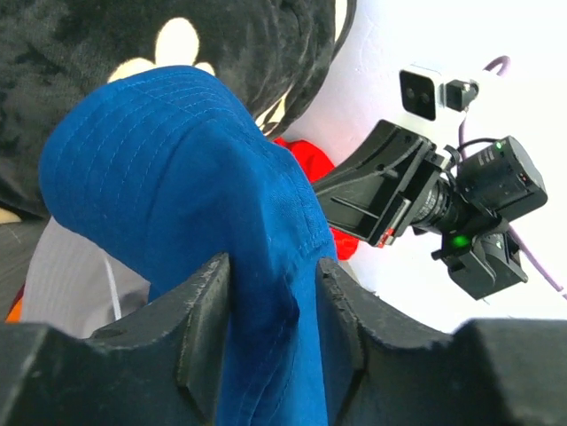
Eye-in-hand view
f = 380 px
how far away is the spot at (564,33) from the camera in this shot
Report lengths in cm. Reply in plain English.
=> 59.7 centimeters from the camera.
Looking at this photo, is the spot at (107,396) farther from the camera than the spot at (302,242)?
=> no
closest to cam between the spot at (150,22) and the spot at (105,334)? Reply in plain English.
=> The spot at (105,334) is the nearer one.
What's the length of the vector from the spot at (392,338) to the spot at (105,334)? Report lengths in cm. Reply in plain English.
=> 5.2 centimeters or so.
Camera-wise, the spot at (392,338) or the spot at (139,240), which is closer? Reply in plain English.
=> It looks like the spot at (392,338) is nearer.
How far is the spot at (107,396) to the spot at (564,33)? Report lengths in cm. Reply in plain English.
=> Close to 77.7 centimeters.
